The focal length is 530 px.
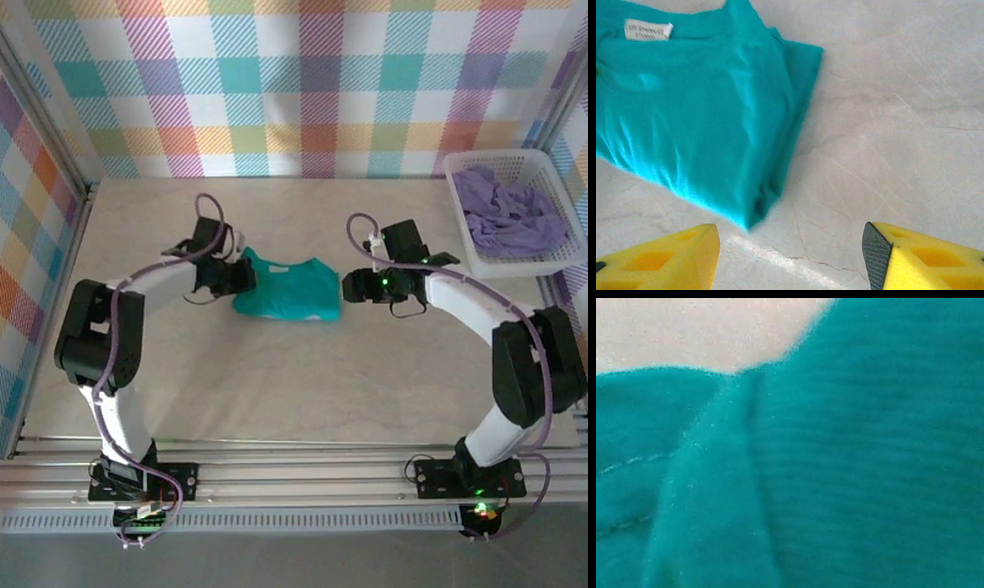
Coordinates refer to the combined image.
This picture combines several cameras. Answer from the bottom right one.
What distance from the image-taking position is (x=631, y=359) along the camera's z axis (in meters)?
0.125

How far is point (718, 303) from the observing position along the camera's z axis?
0.139m

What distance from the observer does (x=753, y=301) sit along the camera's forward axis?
14.4cm

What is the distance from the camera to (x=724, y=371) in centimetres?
13.8

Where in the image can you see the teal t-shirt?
(874, 514)

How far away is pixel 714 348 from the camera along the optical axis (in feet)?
0.450

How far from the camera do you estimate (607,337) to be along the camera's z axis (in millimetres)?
122

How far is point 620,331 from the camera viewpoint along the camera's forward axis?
0.124m

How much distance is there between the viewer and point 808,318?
15.4 centimetres
